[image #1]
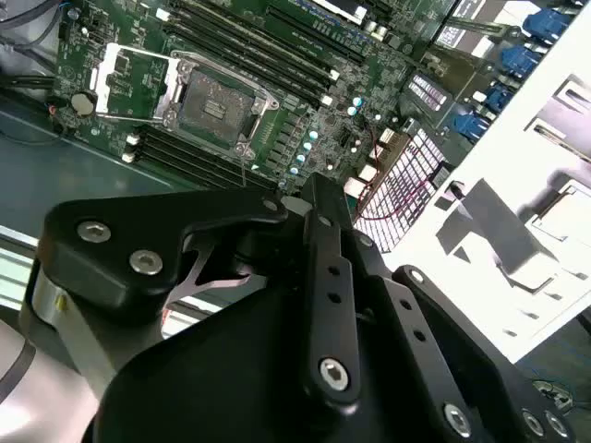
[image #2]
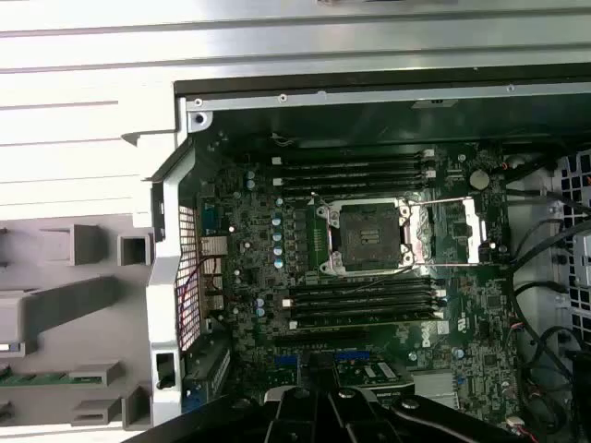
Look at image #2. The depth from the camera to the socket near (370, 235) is 36.2 centimetres.
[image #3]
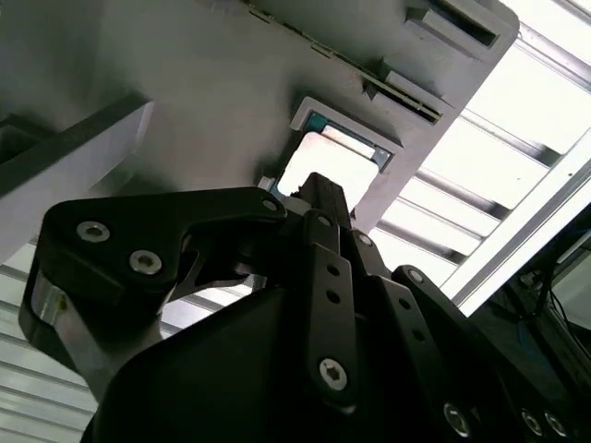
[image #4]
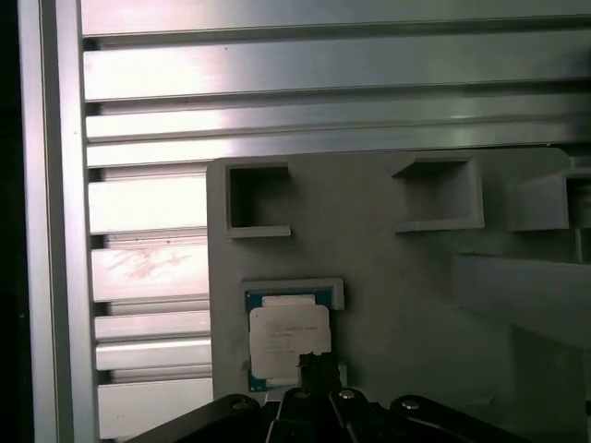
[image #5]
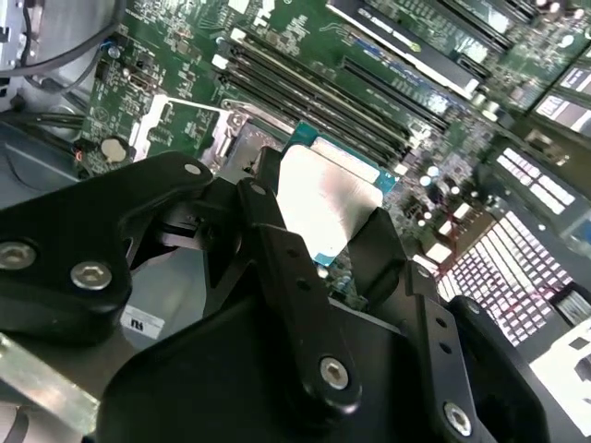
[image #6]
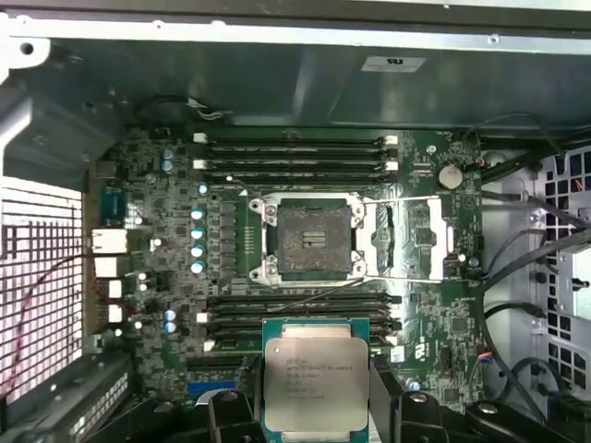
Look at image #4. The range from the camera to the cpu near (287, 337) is 19.5 centimetres.
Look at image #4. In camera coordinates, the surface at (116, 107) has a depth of 22.1 centimetres.
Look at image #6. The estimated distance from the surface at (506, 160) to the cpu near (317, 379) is 28.0 centimetres.
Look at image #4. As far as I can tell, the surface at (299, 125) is 22.2 centimetres from the camera.
